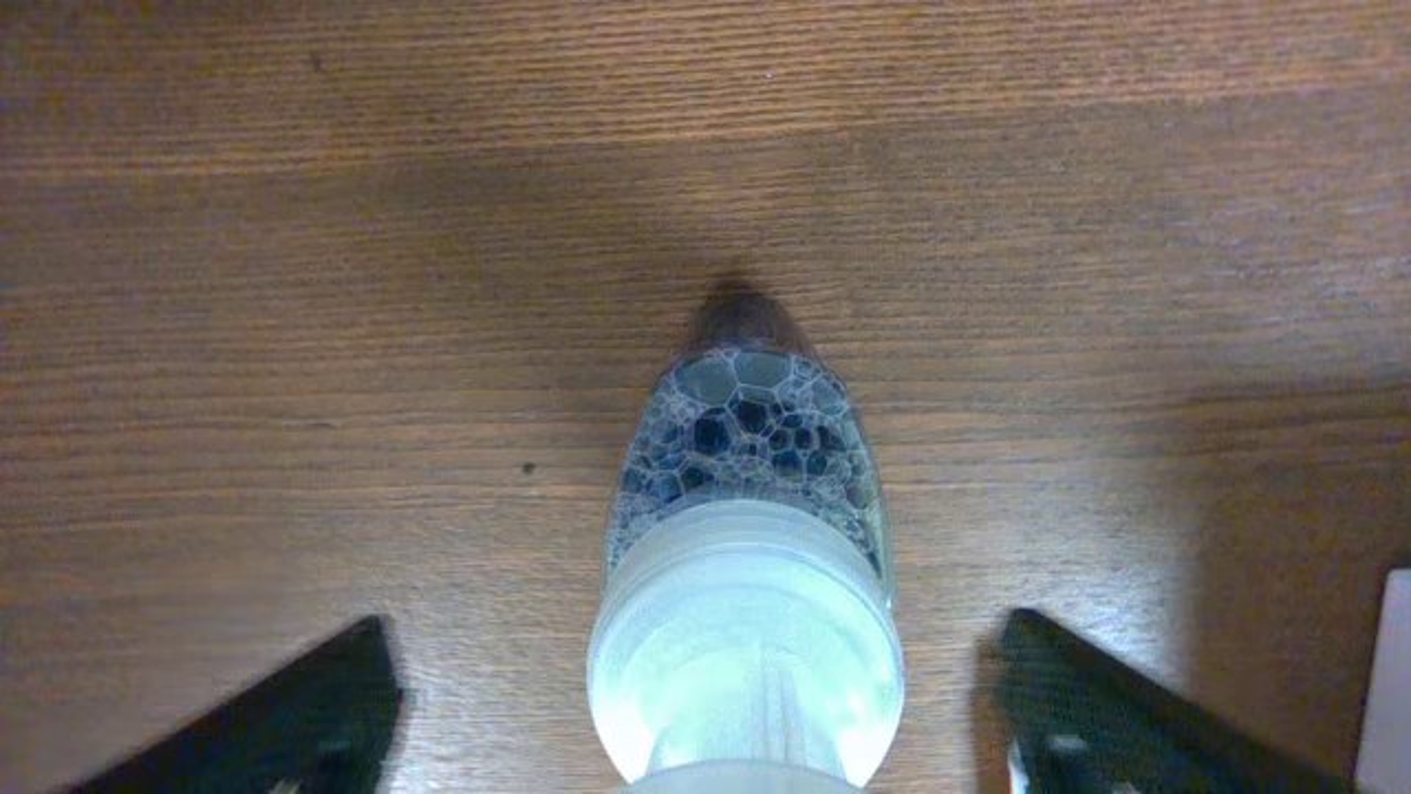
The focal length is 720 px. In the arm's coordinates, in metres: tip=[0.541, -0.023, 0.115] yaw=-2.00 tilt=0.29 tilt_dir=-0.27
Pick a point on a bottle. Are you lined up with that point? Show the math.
Bottle: at (746, 647)
Where the gripper would land: (700, 651)
Offset right in the picture ≈ 0.007 m
Offset up in the picture ≈ 0.007 m
Picture right, in the arm's axes = (cos(yaw), sin(yaw)) = (cos(-2.00), sin(-2.00)) = (-0.416, -0.909)
Picture up, in the arm's axes = (-sin(yaw), cos(yaw)) = (0.909, -0.416)
Move = offset right × picture right + offset up × picture up = 0.007 × (-0.416, -0.909) + 0.007 × (0.909, -0.416) = (0.003, -0.009) m
New position = tip + move = (0.541, -0.023) + (0.003, -0.009) = (0.544, -0.032) m
Distance to move = √(0.003² + (-0.009)²) = 0.009 m
Lined up (within 0.02 m)? 0.009 < 0.02, so yes
